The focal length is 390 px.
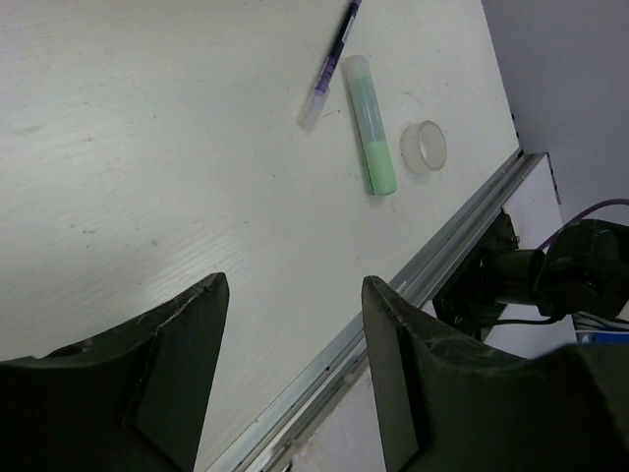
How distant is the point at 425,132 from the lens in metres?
0.380

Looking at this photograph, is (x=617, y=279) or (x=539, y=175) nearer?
(x=617, y=279)

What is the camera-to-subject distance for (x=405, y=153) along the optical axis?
1.210ft

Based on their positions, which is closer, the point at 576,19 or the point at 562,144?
the point at 576,19

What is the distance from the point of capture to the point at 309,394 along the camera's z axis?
0.287 meters

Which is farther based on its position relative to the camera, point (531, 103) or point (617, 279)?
point (531, 103)

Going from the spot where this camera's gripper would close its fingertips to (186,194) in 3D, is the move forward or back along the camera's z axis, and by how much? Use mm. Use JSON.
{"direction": "forward", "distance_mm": 80}

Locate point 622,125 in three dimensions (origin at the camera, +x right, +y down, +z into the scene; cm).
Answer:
(44.2, -16.0, 53.5)

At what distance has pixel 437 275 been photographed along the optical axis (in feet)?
1.319

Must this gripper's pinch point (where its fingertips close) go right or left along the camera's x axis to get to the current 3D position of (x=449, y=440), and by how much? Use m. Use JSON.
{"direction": "right", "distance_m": 0.029}

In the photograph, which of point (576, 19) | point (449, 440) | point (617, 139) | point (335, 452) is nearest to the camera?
point (449, 440)

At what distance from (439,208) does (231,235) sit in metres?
0.253

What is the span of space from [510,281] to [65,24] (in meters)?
0.433

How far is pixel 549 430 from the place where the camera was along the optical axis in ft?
0.127

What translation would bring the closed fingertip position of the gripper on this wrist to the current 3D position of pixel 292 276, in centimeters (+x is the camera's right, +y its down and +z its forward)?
(-0.5, 1.0, 13.0)

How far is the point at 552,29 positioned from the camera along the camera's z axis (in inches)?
20.64

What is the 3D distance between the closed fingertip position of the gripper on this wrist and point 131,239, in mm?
109

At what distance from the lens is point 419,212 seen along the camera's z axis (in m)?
0.386

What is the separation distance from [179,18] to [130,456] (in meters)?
0.238

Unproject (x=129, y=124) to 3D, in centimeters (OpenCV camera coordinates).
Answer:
(-9.7, -6.3, 20.9)

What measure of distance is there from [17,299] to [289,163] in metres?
0.180

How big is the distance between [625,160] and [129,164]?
2.171 feet

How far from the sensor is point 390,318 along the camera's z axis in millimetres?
98

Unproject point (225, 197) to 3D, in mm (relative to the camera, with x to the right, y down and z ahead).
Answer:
(-52, -27, 246)

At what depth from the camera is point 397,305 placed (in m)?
0.107

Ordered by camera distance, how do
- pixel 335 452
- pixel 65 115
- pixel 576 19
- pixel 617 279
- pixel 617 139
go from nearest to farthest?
pixel 65 115
pixel 335 452
pixel 617 279
pixel 576 19
pixel 617 139

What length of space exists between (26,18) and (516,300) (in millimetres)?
464
